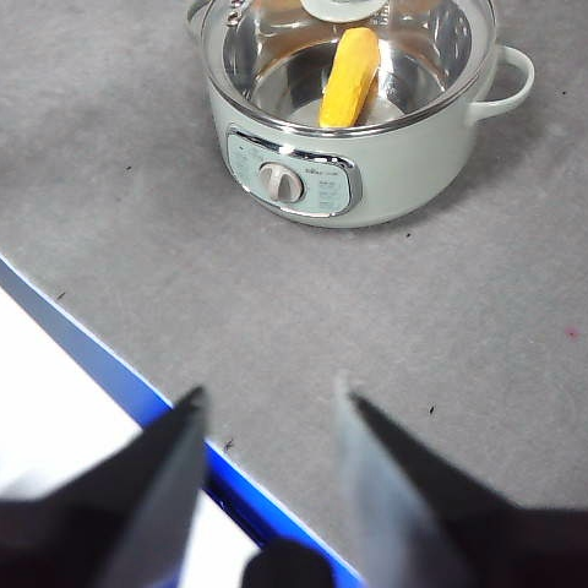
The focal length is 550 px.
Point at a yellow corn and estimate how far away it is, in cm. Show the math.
Pixel: (357, 60)
Endpoints: (331, 73), (370, 84)
Size in pixels = √((370 - 331)² + (84 - 73)²) = 41 px
Actual size ≈ 3.8 cm
Distance from the camera = focal length · actual size / size in pixels = 550 · 3.8 / 41 = 51.0 cm
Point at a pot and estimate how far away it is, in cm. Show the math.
Pixel: (364, 174)
Endpoints: (213, 113), (502, 113)
Size in pixels = 502 - 213 = 289 px
Actual size ≈ 22.2 cm
Distance from the camera = focal length · actual size / size in pixels = 550 · 22.2 / 289 = 42.2 cm
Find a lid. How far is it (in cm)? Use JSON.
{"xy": [268, 52], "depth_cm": 50.3}
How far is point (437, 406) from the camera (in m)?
0.43
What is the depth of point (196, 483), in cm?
11.3
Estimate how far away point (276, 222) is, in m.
0.53
